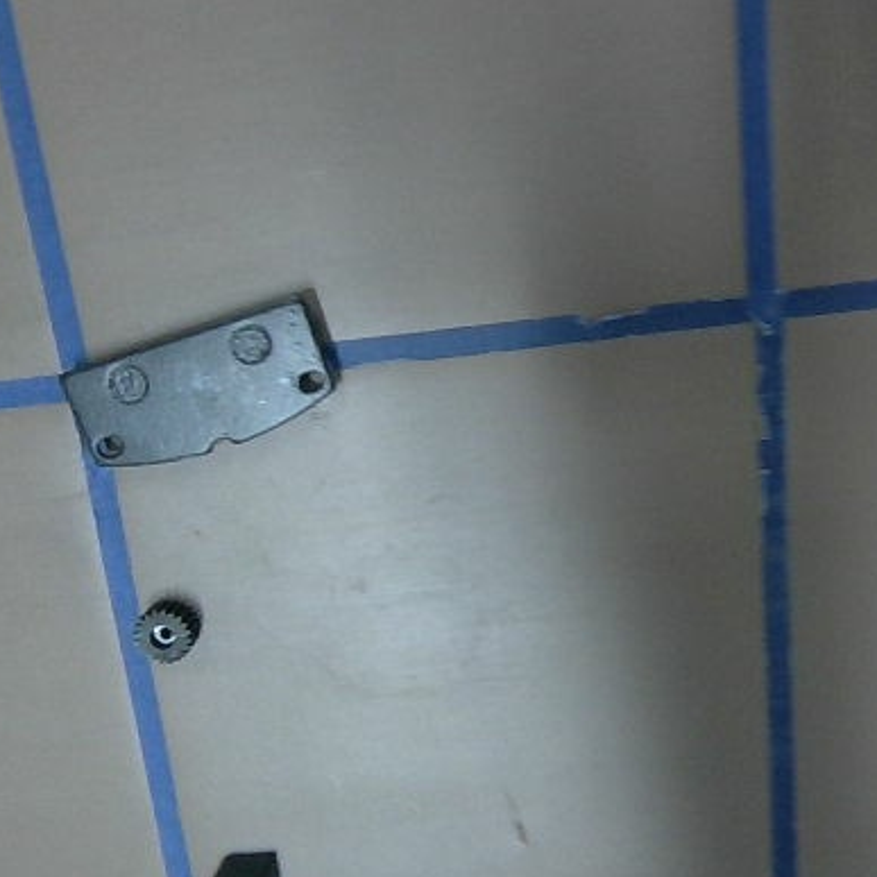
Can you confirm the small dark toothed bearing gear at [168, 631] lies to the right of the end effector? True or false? False
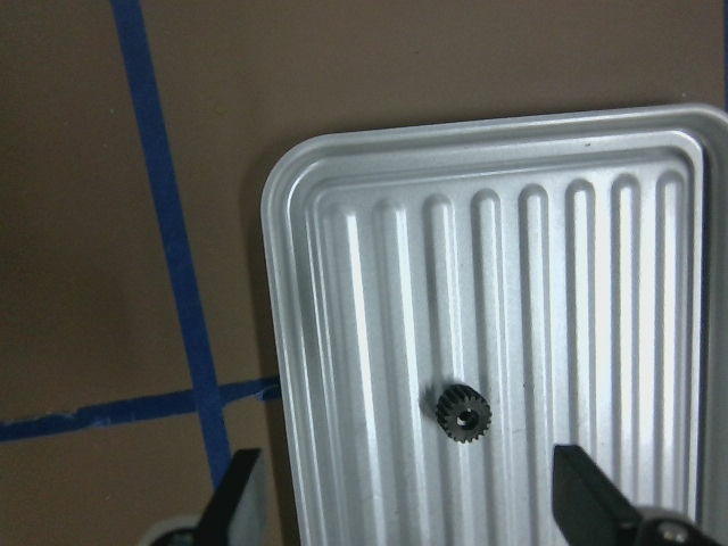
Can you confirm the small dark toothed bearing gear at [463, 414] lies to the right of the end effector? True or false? True
